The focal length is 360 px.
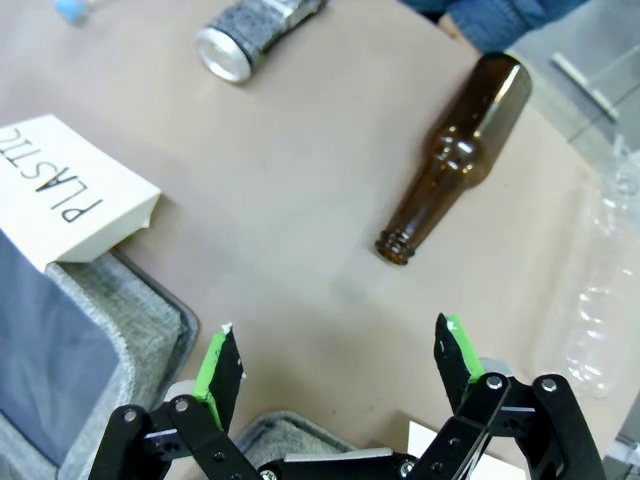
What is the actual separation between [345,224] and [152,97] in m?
0.176

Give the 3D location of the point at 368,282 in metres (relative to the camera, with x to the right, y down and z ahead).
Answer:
(0.035, 0.021, 0.228)

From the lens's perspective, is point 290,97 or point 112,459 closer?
point 112,459

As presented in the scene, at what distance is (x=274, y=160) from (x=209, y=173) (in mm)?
45

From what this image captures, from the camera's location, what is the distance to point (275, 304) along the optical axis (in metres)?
0.227

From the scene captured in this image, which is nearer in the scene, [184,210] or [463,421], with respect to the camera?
[463,421]

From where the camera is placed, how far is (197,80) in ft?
0.813

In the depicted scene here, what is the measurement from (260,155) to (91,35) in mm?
231

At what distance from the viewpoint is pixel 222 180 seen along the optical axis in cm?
23.8

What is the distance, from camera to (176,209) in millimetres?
236

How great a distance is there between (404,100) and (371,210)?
0.284 ft

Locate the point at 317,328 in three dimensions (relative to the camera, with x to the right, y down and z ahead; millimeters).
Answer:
(3, 49, 224)

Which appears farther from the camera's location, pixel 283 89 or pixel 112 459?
pixel 283 89

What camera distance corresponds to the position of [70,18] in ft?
0.889

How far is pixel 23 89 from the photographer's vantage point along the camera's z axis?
259 millimetres

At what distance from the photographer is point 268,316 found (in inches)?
8.89

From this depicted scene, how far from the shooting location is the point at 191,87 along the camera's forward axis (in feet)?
0.809

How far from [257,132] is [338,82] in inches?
2.76

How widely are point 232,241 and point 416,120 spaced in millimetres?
152

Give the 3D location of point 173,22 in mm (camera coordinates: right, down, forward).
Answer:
(-121, -197, 257)

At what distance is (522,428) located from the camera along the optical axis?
0.282 feet
